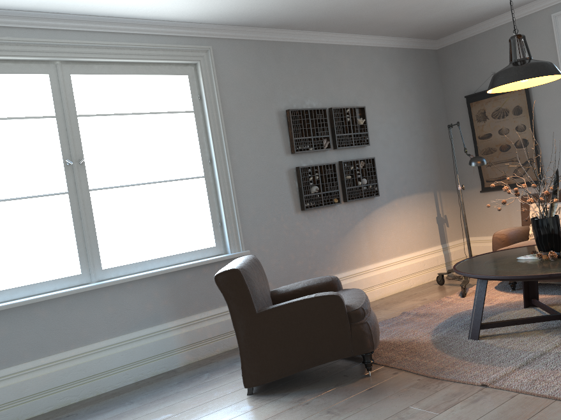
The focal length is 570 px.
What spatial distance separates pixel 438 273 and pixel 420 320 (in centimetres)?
151

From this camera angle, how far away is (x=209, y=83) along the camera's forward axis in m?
4.83

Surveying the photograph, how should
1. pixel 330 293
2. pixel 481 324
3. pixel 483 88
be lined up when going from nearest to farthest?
pixel 330 293 < pixel 481 324 < pixel 483 88

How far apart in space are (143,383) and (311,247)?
1.98 metres

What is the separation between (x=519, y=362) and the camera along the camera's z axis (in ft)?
10.5

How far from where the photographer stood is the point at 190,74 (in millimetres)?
4798

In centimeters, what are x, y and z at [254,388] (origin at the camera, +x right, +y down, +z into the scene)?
(-17, 114, 362)

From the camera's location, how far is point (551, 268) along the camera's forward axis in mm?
3375

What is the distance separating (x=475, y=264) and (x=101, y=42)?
3.21 metres

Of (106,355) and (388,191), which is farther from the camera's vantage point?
(388,191)

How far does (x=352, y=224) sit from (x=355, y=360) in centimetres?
206

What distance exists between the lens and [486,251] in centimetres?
654

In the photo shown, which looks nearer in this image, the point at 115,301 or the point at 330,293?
the point at 330,293

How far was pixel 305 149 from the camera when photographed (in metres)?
5.35

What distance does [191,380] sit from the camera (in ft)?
13.2

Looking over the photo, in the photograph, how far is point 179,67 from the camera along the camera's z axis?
4.74 m

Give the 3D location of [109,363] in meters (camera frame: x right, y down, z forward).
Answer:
(-1.23, 1.11, 4.13)

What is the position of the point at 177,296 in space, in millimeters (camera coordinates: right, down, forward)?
(-819, 683, 4524)

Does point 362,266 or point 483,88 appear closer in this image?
point 362,266

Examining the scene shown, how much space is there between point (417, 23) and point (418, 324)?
316 centimetres

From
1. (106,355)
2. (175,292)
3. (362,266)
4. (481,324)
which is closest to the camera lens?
(481,324)

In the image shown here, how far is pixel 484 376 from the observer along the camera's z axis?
3122mm

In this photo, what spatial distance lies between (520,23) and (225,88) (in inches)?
129
